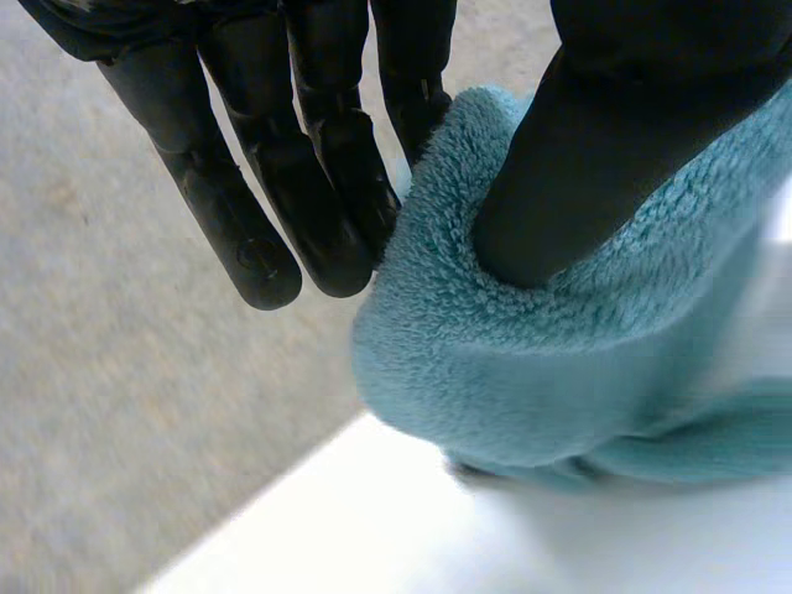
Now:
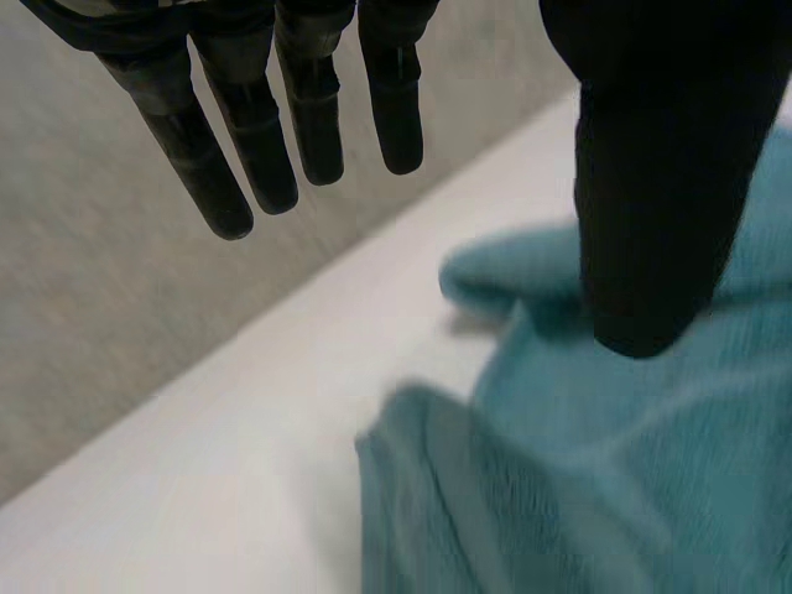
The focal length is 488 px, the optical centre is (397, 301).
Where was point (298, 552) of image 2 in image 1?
out of view
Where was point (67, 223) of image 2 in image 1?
[176, 330]
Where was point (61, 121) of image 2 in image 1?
[177, 237]
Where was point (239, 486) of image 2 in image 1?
out of view
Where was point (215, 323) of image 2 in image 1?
[309, 427]
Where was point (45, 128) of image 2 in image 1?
[164, 244]
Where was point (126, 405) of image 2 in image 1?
[219, 513]
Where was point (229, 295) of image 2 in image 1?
[322, 397]
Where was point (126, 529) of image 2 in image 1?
out of view
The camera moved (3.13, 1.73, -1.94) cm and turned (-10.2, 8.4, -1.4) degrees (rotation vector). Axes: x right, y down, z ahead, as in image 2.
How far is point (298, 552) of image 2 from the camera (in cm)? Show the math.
Same point in image 1: out of view, so can't triangulate
Depth ~ 27.5 cm
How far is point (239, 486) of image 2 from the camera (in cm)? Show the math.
Same point in image 1: out of view, so can't triangulate
Depth ~ 35.6 cm
